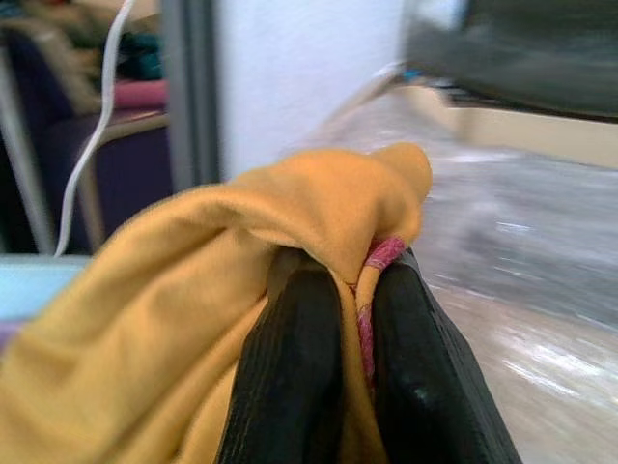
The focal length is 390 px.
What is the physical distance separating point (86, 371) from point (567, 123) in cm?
46.3

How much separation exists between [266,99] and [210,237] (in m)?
0.664

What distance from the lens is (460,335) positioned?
0.217 feet

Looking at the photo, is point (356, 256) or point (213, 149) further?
point (213, 149)

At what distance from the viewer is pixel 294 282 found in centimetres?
7.1

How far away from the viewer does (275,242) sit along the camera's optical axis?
3.21 inches

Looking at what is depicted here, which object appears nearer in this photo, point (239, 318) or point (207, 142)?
point (239, 318)

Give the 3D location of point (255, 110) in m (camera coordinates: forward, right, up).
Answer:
(0.736, -0.099, 0.216)

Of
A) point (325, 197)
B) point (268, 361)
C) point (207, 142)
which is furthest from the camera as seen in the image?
point (207, 142)

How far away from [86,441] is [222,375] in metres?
0.039

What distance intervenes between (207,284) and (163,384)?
26mm

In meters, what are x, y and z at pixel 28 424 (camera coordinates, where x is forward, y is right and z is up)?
(0.107, -0.076, -0.054)

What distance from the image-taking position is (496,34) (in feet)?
1.294

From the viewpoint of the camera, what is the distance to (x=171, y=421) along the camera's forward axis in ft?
0.302

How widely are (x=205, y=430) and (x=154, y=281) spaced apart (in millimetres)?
39

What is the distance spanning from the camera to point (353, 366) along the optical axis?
6.7 centimetres

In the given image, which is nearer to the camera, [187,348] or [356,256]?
[356,256]

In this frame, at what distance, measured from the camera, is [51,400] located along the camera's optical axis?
0.106 m

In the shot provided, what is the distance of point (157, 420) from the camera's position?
93mm

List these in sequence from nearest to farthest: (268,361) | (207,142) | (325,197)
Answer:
1. (268,361)
2. (325,197)
3. (207,142)

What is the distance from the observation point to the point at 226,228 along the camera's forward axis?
0.096 m

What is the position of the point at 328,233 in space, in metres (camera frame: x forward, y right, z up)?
(0.076, 0.004, -0.001)

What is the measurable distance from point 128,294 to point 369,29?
1.956 ft
